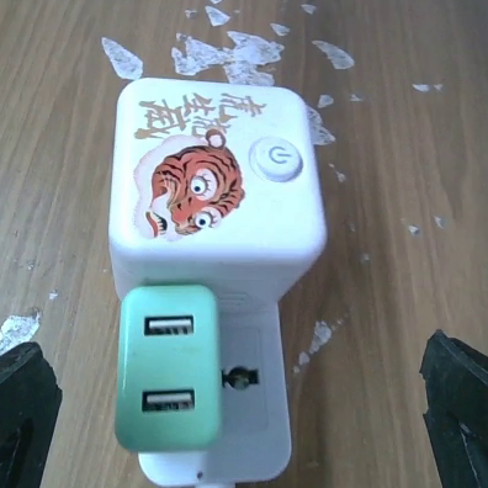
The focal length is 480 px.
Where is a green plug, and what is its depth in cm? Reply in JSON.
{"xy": [168, 410], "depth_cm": 11.4}
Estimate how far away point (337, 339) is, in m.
0.200
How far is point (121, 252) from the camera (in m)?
0.118
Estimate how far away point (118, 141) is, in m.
0.129
